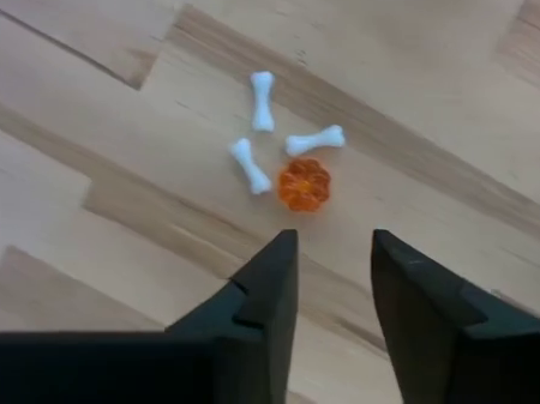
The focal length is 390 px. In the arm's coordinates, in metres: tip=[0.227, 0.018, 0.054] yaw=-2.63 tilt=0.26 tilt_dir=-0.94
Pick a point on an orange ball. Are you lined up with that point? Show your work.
Orange ball: pixel (304, 176)
Going straight down, the gripper lands at: (333, 212)
Gap right in the image: about -0.013 m
Gap up in the image: about 0.016 m
Image right, in the arm's axes = (cos(yaw), sin(yaw)) = (cos(-2.63), sin(-2.63)) = (-0.872, -0.490)
Image up, in the arm's axes = (-sin(yaw), cos(yaw)) = (0.490, -0.872)
Move = gap right * image right + gap up * image up = -0.013 * (-0.872, -0.490) + 0.016 * (0.490, -0.872) = (0.019, -0.008) m
Goal = tip + move = (0.227, 0.018) + (0.019, -0.008) = (0.246, 0.010) m
Distance to move = sqrt(0.019^2 + (-0.008)^2) = 0.021 m
Lined up (within 0.02 m)? 0.021 >= 0.02, so no
